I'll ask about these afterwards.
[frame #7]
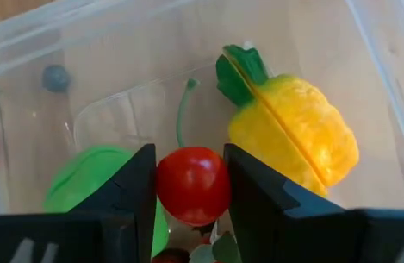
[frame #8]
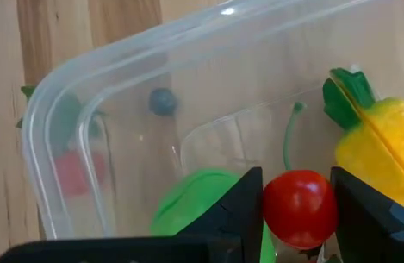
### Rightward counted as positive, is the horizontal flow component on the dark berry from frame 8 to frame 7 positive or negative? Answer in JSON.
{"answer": "negative"}

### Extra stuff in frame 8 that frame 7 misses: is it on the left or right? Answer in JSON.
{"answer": "left"}

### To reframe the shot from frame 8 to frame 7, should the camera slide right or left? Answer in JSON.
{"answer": "right"}

